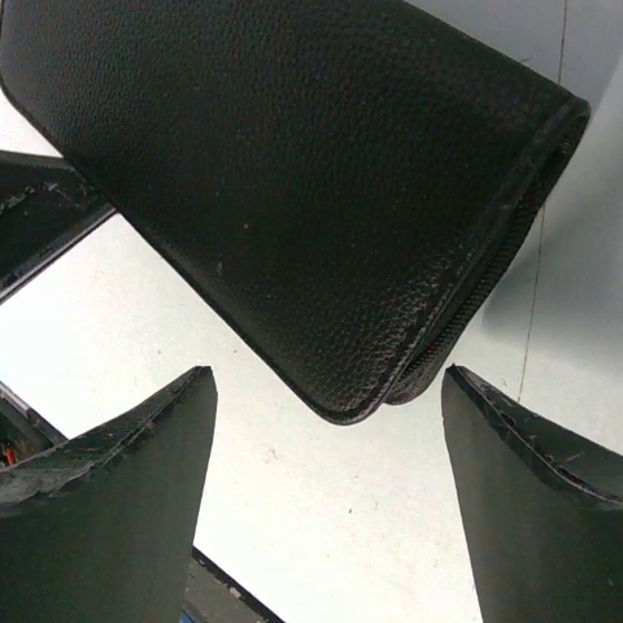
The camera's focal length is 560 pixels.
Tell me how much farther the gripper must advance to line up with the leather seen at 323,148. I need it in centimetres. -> Approx. 4.1 centimetres
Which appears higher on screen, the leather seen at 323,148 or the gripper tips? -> The leather seen at 323,148
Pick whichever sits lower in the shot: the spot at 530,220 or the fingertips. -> The fingertips
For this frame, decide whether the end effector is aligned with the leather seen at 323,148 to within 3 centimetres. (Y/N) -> N
